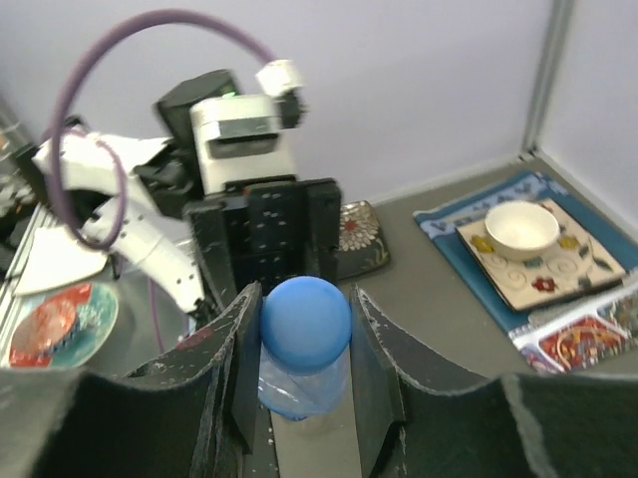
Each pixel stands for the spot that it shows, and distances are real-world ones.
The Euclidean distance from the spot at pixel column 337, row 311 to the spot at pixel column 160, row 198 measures 0.285 metres.
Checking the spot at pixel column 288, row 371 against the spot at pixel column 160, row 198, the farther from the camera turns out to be the spot at pixel column 160, row 198.
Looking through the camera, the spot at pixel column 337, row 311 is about 0.129 metres away.
